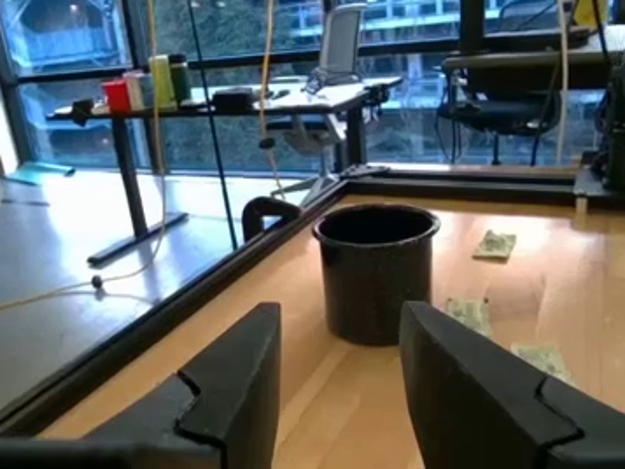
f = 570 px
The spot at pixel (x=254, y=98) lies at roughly 2.3 meters from the camera.
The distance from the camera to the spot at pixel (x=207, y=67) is 3.4 meters.
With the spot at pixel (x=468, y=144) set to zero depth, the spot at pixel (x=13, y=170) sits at 1.3 meters.
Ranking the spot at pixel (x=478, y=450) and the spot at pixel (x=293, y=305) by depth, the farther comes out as the spot at pixel (x=293, y=305).
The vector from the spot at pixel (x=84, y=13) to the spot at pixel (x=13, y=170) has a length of 1.3 meters.
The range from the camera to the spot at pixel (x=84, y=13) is 3.7 meters.
